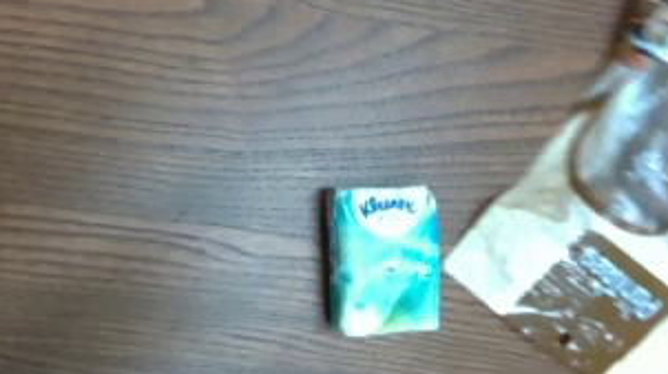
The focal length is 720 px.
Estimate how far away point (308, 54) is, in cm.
38.9
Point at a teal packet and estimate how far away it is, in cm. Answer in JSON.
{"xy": [385, 246], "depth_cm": 35.5}
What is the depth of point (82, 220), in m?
0.37
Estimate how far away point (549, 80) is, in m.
0.41
